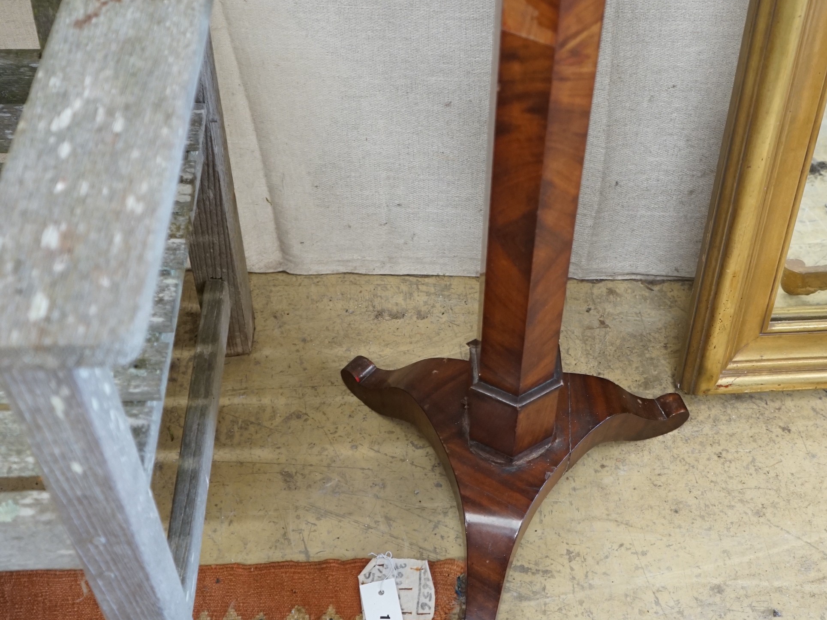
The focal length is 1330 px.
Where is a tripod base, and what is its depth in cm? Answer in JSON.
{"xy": [503, 475], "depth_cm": 129.5}
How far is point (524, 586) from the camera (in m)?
1.29
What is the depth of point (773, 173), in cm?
129.7
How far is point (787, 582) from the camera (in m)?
1.30
